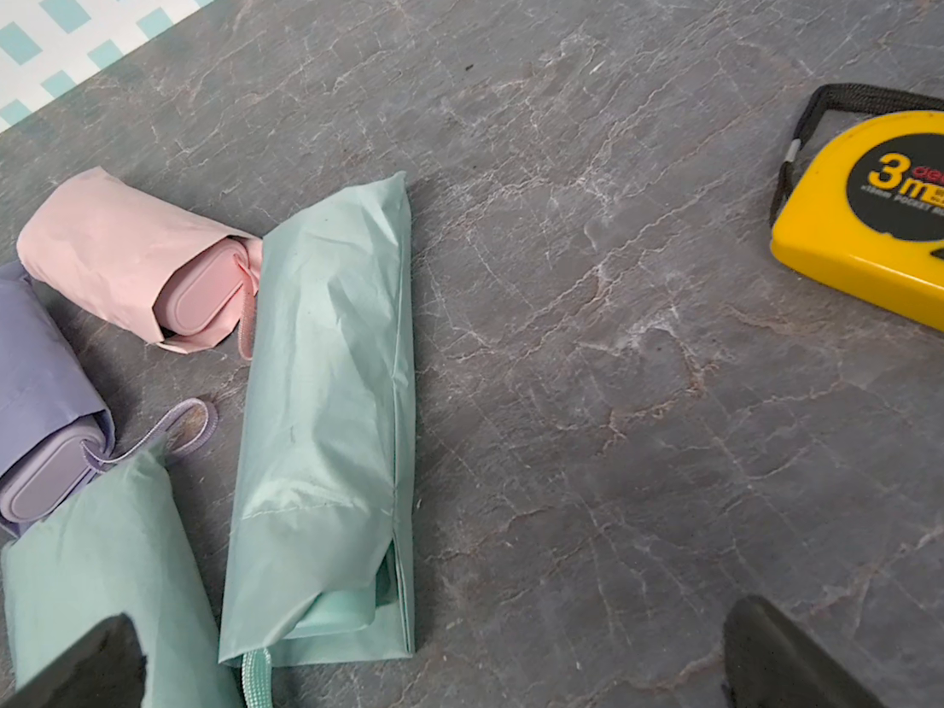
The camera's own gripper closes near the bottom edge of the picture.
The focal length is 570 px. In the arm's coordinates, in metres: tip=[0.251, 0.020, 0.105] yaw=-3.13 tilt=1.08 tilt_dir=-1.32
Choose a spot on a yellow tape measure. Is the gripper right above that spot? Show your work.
Yellow tape measure: pixel (916, 213)
Where the gripper would land: (555, 689)
Offset right in the picture: about 0.123 m
Offset up in the picture: about 0.109 m
Picture right, in the arm's axes = (cos(yaw), sin(yaw)) = (cos(-3.13), sin(-3.13)) = (-1.000, -0.012)
Picture up, in the arm's axes = (-sin(yaw), cos(yaw)) = (0.012, -1.000)
Move = offset right * picture right + offset up * picture up = 0.123 * (-1.000, -0.012) + 0.109 * (0.012, -1.000) = (-0.122, -0.110) m
New position = tip + move = (0.251, 0.020) + (-0.122, -0.110) = (0.129, -0.090) m
Distance to move = sqrt((-0.122)^2 + (-0.110)^2) = 0.164 m
Lined up (within 0.02 m)? 0.164 >= 0.02, so no
